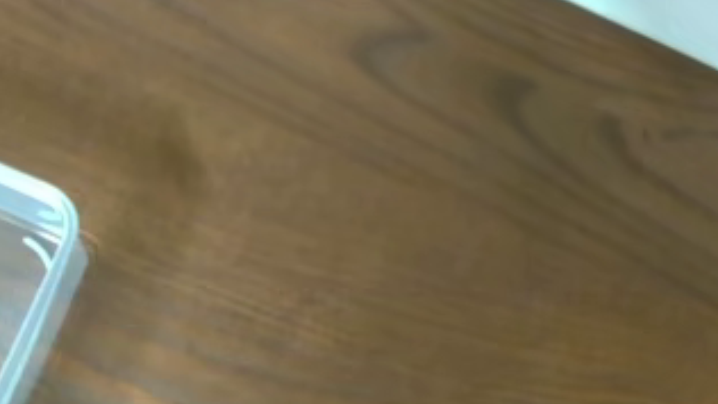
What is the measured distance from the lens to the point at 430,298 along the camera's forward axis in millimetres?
443

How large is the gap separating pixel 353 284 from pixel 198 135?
129mm

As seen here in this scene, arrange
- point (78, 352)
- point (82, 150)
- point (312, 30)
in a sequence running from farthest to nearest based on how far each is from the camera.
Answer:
point (312, 30) → point (82, 150) → point (78, 352)

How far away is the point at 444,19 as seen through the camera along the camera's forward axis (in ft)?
1.61

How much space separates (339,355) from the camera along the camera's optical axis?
0.43 m

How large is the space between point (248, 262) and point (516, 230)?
16.7cm

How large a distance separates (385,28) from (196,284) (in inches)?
7.95

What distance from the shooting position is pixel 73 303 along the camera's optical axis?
1.337 feet

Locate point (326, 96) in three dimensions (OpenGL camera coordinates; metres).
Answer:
(-0.021, 0.065, -0.463)

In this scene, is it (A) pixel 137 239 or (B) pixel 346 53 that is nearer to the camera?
(A) pixel 137 239

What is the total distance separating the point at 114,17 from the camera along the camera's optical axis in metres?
0.45

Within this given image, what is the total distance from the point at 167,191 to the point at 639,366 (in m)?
0.31

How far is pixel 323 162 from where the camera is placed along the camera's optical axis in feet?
1.49

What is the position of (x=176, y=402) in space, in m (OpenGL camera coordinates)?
(-0.103, -0.113, -0.404)

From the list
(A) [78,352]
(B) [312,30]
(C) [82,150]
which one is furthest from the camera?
(B) [312,30]

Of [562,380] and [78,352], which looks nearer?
[78,352]

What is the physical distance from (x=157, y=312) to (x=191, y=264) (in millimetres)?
33

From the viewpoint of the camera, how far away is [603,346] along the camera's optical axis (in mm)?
454

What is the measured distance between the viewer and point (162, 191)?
0.43 m

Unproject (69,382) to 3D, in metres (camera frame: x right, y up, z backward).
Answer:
(-0.160, -0.100, -0.397)

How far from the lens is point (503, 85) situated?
0.48 m

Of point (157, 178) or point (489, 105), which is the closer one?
point (157, 178)

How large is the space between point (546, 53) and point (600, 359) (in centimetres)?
20.2
